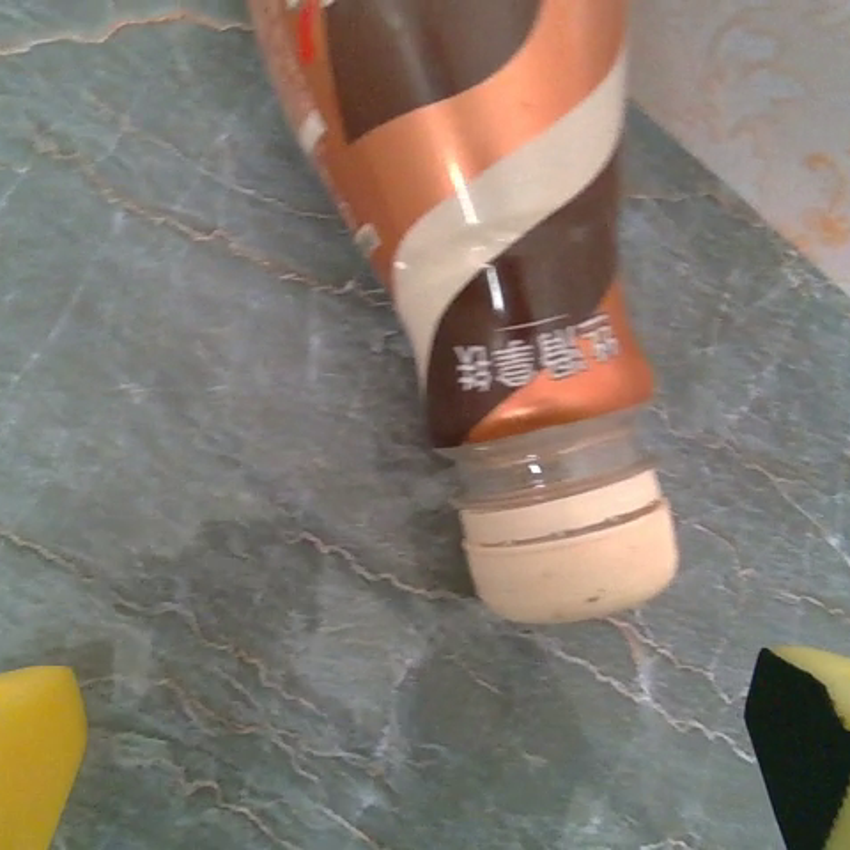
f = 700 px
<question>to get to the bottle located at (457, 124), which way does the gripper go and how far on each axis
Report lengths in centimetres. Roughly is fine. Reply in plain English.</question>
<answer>1 centimeter right, 7 centimeters up and 3 centimeters forward to get there.</answer>
